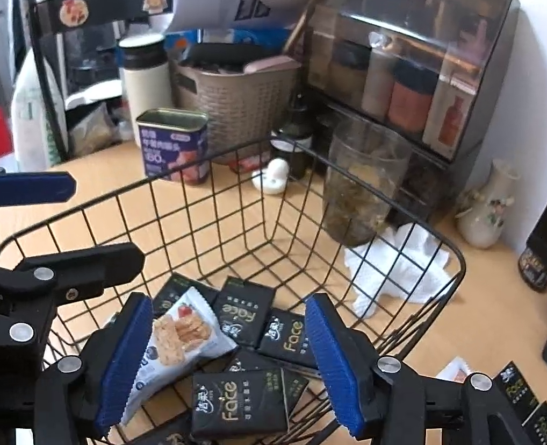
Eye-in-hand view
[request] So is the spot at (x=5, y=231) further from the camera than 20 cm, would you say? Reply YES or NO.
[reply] YES
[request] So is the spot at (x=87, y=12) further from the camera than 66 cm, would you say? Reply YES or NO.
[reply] NO
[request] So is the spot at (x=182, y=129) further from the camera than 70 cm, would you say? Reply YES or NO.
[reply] NO
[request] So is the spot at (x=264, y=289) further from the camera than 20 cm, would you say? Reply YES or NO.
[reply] YES
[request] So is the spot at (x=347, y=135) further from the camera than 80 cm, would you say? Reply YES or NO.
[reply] NO
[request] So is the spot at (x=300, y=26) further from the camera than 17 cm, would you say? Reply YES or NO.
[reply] YES
